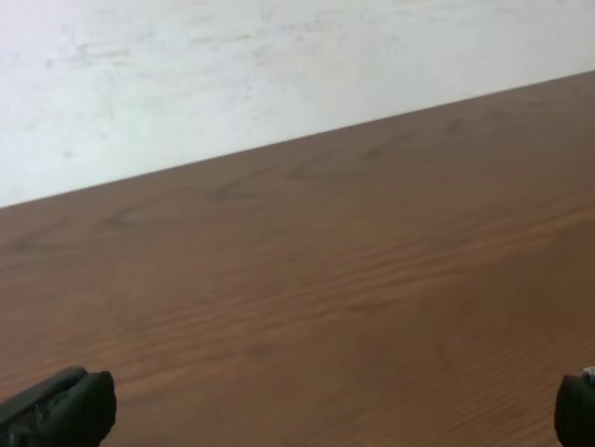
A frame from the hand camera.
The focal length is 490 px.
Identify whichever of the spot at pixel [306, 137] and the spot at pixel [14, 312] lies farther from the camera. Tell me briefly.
The spot at pixel [306, 137] is the more distant one.
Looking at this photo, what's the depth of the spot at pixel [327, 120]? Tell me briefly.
Roughly 0.667 m.
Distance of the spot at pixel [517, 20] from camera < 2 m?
yes
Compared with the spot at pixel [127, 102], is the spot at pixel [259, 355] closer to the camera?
yes
